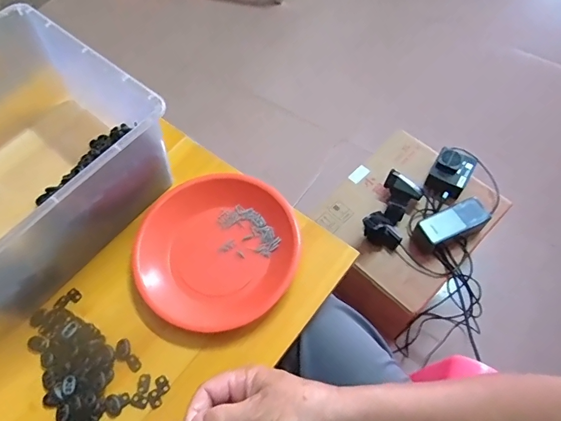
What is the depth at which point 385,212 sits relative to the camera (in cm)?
80.1

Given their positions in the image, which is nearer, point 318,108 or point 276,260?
point 276,260

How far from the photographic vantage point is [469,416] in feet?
1.143

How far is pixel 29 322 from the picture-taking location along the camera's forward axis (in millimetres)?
484

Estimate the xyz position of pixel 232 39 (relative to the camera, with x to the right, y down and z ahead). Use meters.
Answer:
(-0.188, -0.667, 1.608)

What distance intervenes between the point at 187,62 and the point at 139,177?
4.479ft

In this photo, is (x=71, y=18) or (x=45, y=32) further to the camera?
(x=71, y=18)

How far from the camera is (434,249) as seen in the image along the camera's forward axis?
77.5cm

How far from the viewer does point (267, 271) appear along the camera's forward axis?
1.617 ft

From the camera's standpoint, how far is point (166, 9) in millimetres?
1638

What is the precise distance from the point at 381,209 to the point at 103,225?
1.722 feet

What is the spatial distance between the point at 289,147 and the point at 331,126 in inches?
7.33

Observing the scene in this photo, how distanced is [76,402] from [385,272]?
0.532m

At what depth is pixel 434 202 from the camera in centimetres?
80.3

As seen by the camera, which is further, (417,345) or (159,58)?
(159,58)

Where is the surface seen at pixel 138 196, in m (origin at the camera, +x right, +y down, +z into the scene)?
(-0.182, -0.018, 0.527)

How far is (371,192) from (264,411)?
1.938ft

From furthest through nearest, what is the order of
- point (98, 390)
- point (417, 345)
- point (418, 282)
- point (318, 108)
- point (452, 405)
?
point (318, 108), point (417, 345), point (418, 282), point (98, 390), point (452, 405)

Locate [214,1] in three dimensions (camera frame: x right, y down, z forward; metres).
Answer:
(-0.251, -0.794, 1.571)

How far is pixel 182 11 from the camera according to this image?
162.8 centimetres

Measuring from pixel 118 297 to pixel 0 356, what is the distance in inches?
5.56

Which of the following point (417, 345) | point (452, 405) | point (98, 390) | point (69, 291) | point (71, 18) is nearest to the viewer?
point (452, 405)

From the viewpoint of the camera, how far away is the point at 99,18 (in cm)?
169.5
